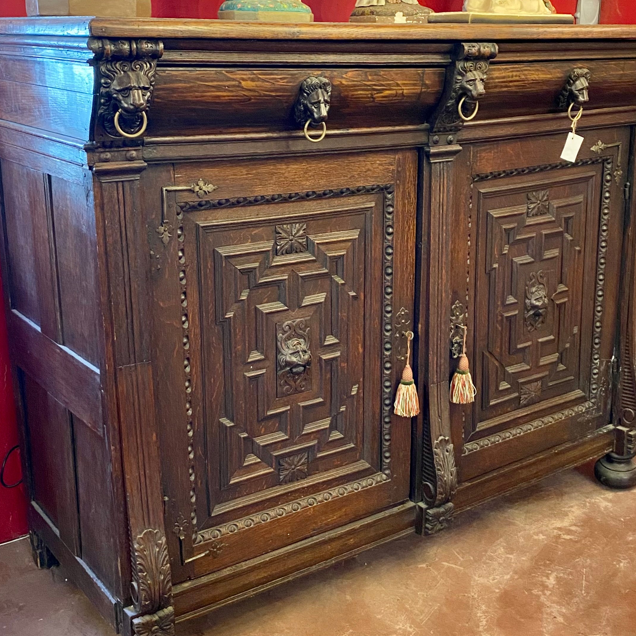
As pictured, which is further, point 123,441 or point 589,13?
point 589,13

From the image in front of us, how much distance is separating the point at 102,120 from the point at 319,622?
1173mm

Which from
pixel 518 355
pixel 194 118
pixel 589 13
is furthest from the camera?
pixel 589 13

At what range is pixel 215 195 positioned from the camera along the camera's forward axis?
160cm

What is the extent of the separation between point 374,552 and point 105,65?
1374 millimetres

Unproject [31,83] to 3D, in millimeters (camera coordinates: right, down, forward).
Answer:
(-526, -431, 1632)

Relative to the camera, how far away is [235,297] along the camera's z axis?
1.69 metres

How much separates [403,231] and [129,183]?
2.09ft

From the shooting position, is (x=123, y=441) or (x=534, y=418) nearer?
(x=123, y=441)

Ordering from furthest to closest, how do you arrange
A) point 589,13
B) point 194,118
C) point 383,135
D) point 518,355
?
point 589,13
point 518,355
point 383,135
point 194,118

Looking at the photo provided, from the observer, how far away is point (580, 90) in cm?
198

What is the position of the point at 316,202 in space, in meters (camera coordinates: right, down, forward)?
(0.00, -0.23, 1.75)

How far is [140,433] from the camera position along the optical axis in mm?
1602

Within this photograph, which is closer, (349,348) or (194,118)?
(194,118)

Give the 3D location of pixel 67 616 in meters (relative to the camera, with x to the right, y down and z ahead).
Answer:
(-0.56, 0.67, 1.97)

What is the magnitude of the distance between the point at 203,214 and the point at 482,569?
3.73 feet

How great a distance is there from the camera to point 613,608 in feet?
6.54

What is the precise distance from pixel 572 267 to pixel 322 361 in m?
0.78

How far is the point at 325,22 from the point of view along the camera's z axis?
1.99 m

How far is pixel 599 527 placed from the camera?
2317 millimetres

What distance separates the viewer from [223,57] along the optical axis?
1.48 meters

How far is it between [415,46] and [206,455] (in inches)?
35.0

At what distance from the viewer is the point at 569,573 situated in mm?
2119
